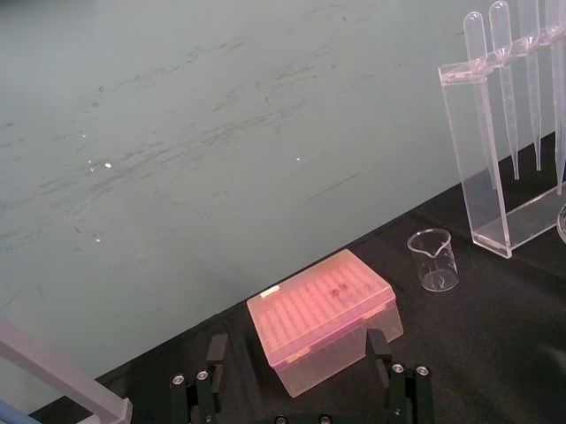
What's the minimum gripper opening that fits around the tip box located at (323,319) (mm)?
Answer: Roughly 119mm.
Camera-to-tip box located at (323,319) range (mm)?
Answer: Roughly 296mm.
